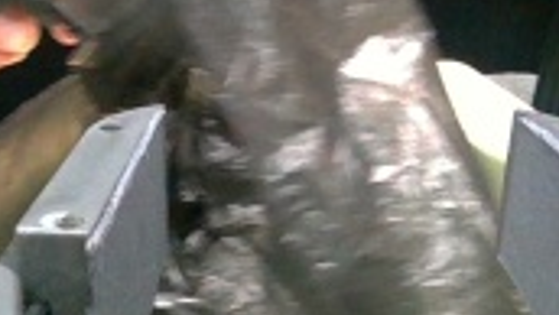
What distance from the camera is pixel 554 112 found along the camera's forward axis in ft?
5.562

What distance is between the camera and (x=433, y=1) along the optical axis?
1513 millimetres

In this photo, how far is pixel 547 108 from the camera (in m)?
1.701

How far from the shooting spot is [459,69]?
30.03 inches

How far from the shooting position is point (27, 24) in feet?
0.941
